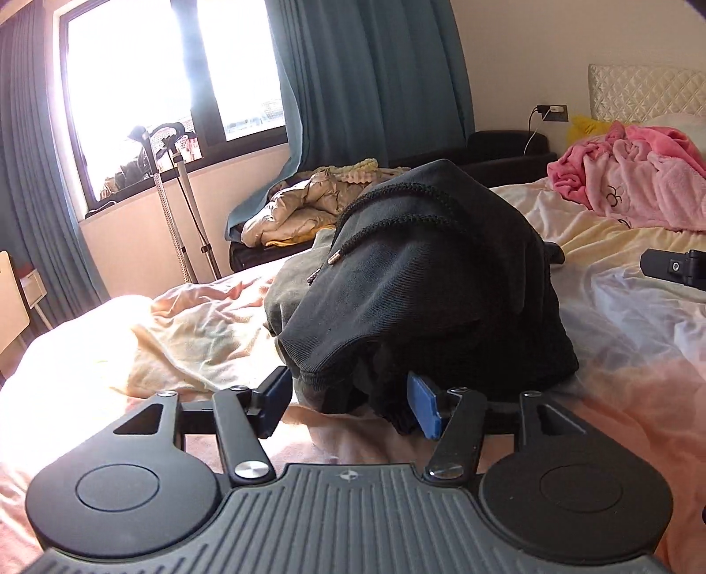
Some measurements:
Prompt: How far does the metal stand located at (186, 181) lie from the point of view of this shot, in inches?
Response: 47 inches

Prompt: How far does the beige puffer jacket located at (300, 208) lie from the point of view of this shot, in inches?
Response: 50 inches

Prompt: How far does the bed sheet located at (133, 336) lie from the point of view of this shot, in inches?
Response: 16 inches

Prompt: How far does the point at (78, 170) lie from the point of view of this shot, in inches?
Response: 52 inches

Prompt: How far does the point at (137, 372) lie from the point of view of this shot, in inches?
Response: 14 inches

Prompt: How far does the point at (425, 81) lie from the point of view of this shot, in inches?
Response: 65 inches

